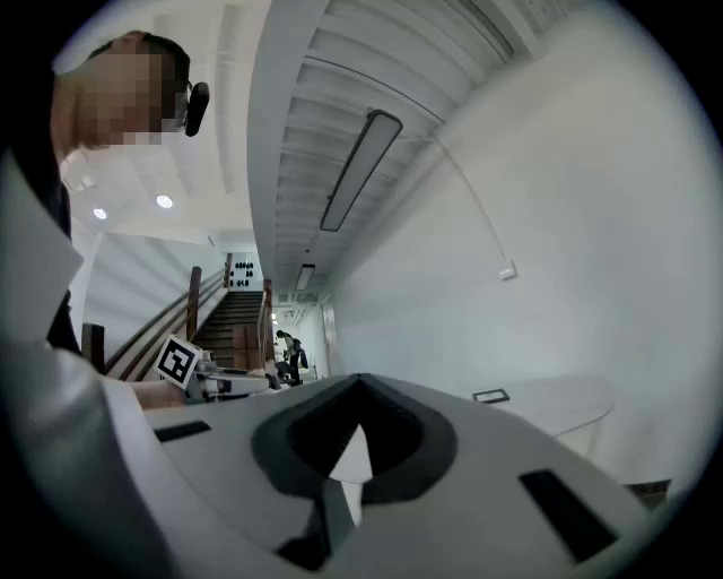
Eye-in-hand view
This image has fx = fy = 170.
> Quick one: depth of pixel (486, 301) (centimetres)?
87.4 centimetres.
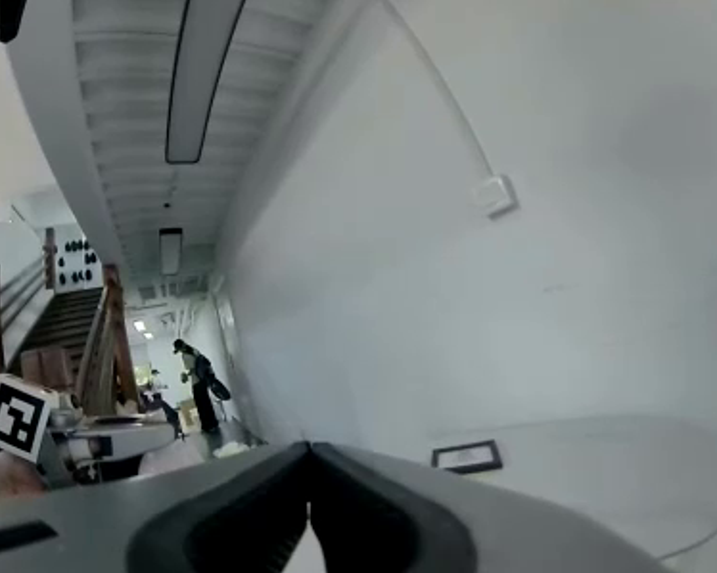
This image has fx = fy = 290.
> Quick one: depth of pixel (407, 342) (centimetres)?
106.6 centimetres.
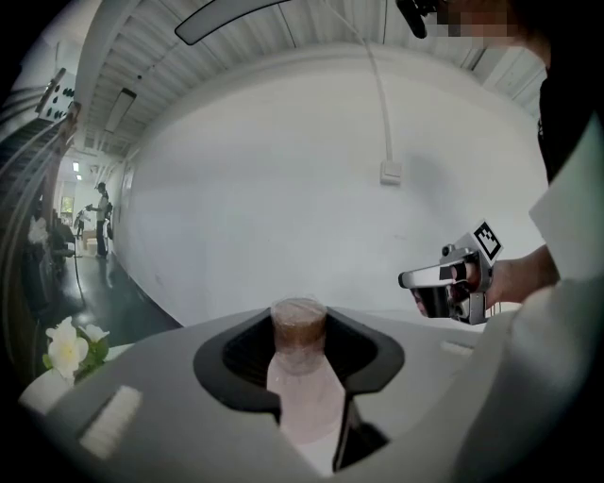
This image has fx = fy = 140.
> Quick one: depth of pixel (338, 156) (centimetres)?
58.8 centimetres.
